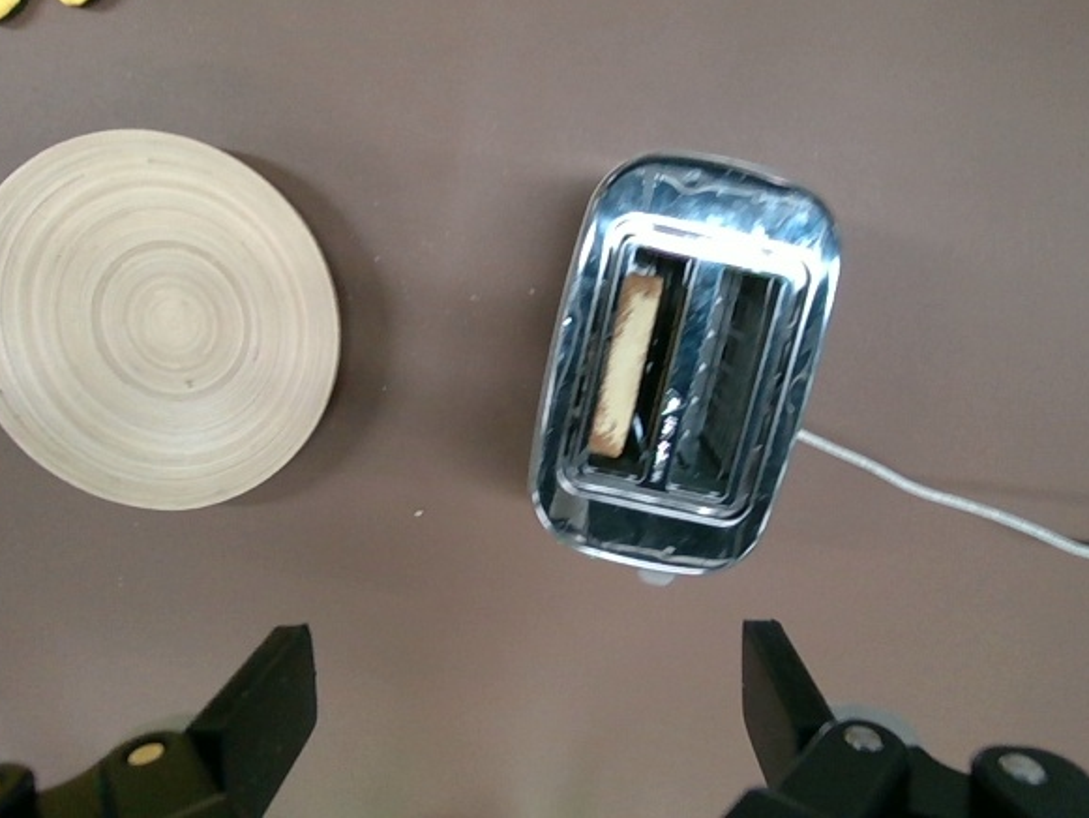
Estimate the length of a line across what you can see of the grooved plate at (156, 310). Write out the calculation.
Real size ≈ 30.6 cm
Edges: (155, 132), (155, 507)
Size in the image = 507 - 132 = 375 px
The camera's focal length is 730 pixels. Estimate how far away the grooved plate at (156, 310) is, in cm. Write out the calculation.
Depth = focal length · real size / size in the image = 730 · 30.6 / 375 = 59.6 cm
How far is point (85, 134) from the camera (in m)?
0.584
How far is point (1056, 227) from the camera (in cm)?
58.4
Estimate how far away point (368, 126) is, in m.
0.578
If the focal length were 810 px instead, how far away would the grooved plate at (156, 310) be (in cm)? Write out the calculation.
Depth = focal length · real size / size in the image = 810 · 30.6 / 375 = 66.1 cm
